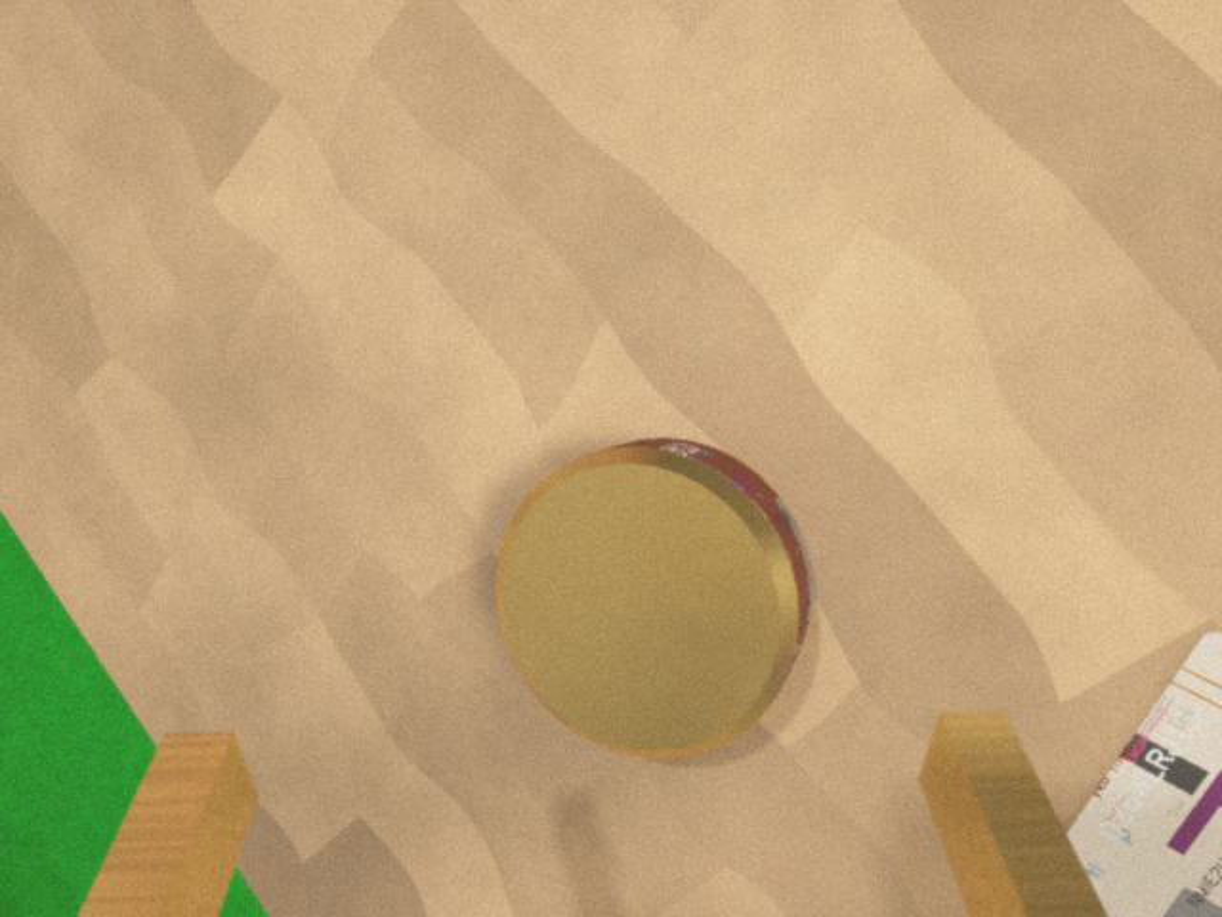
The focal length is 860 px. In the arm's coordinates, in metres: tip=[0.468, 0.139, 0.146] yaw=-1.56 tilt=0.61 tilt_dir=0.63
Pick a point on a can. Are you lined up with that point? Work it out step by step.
Can: pixel (655, 597)
Spot straight below the gripper: (726, 597)
Gap right in the picture ≈ -0.019 m
Gap up in the picture ≈ -0.002 m
Picture right, in the arm's axes = (cos(yaw), sin(yaw)) = (cos(-1.56), sin(-1.56)) = (0.011, -1.000)
Picture up, in the arm's axes = (-sin(yaw), cos(yaw)) = (1.000, 0.011)
Move = gap right · picture right + gap up · picture up = -0.019 · (0.011, -1.000) + (-0.002) · (1.000, 0.011) = (-0.002, 0.019) m
Goal = tip + move = (0.468, 0.139) + (-0.002, 0.019) = (0.466, 0.158) m
Length of the move = √((-0.002)² + 0.019²) = 0.019 m
Lined up (within 0.02 m)? 0.019 < 0.02, so yes
